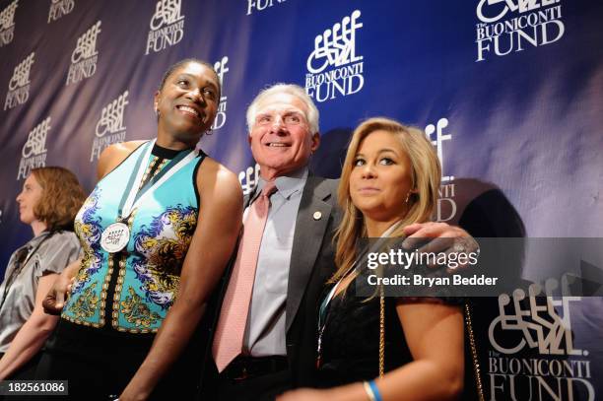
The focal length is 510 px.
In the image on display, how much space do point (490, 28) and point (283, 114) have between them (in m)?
0.76

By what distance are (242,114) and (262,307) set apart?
1.15 m

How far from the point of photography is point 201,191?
1595 millimetres

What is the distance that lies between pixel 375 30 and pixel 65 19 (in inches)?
97.0

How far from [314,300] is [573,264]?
2.40ft

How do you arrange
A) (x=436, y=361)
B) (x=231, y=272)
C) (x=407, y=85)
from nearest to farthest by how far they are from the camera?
(x=436, y=361) → (x=231, y=272) → (x=407, y=85)

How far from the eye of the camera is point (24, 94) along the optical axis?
11.8 ft

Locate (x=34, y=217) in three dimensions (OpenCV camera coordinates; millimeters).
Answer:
(-1391, 87, 2686)

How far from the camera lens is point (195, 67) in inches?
71.1

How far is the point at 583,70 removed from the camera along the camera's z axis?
1542 millimetres

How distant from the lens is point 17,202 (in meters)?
3.32

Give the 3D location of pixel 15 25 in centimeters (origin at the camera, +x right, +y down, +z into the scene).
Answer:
(-213, -130, 383)

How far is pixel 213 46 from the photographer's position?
263cm

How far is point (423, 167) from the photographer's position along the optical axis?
4.33 ft

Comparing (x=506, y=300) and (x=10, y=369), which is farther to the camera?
(x=10, y=369)

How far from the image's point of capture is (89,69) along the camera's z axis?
3234 millimetres

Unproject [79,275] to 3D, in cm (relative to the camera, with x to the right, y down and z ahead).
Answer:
(-69, 23, 159)

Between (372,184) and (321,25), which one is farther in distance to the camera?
(321,25)

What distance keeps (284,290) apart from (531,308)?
71 cm

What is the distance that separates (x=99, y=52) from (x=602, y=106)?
281cm

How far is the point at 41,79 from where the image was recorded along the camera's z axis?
3500 millimetres

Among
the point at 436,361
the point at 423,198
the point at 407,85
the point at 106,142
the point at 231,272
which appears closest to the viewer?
the point at 436,361

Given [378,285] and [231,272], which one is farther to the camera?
[231,272]
